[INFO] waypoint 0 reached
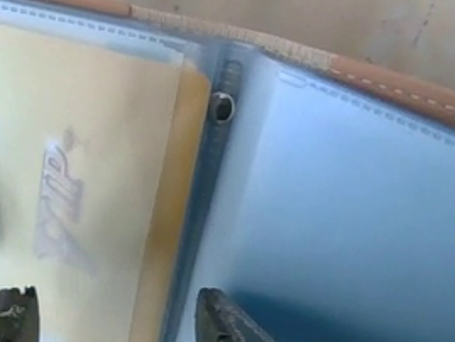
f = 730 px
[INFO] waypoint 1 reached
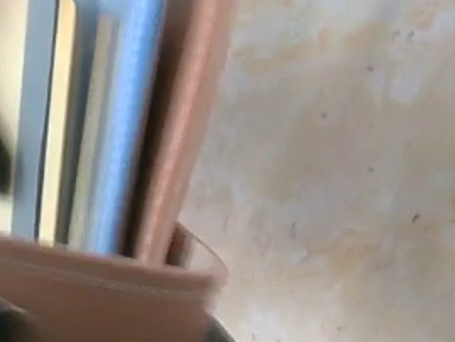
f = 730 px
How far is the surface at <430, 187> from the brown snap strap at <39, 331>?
21.1 cm.
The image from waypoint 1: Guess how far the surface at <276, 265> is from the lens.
30.6 cm.
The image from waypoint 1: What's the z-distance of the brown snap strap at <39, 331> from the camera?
8.2 cm.
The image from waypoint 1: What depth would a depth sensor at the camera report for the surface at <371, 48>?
30.9 cm.
